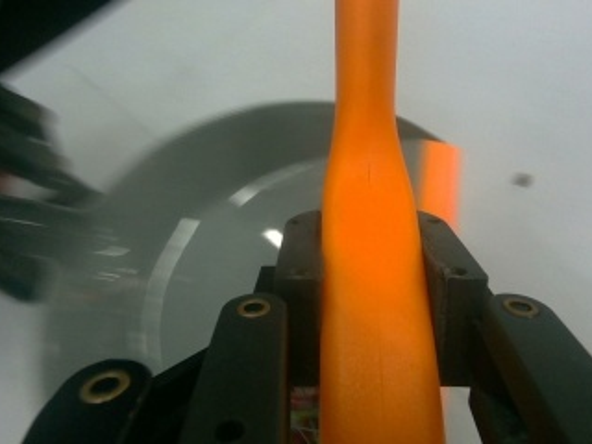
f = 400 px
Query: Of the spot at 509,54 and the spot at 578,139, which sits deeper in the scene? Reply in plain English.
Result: The spot at 509,54 is further.
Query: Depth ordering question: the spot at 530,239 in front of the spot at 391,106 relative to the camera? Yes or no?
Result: no
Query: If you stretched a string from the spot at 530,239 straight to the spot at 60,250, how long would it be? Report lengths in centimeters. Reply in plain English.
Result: About 20.5 cm, straight-line.
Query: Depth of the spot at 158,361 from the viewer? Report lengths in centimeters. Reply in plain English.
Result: Its depth is about 17.7 cm.
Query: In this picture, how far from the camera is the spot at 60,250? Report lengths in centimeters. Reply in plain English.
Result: Its depth is about 19.0 cm.
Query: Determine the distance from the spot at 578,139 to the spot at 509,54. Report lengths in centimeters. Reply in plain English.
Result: ~6.8 cm
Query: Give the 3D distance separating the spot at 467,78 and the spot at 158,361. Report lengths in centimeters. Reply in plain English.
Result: Somewhere around 20.8 cm.
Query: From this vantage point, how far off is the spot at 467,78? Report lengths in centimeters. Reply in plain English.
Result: About 21.1 cm from the camera.
